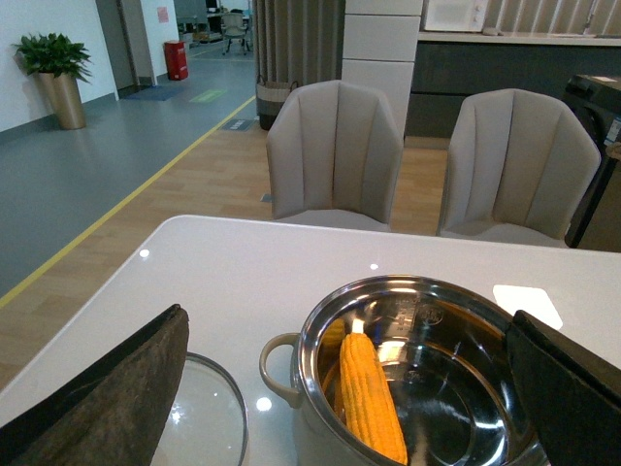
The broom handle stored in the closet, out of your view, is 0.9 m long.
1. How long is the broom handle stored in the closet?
The broom handle is 0.9 m long.
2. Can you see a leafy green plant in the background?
Yes, there is a leafy green plant in the background.
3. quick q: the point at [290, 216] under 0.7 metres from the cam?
no
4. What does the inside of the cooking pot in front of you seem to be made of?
It seems to be made of shiny metal.
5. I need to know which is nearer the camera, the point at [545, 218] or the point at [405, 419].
the point at [405, 419]
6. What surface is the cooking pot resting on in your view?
A glossy white table
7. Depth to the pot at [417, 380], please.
~0.45 metres
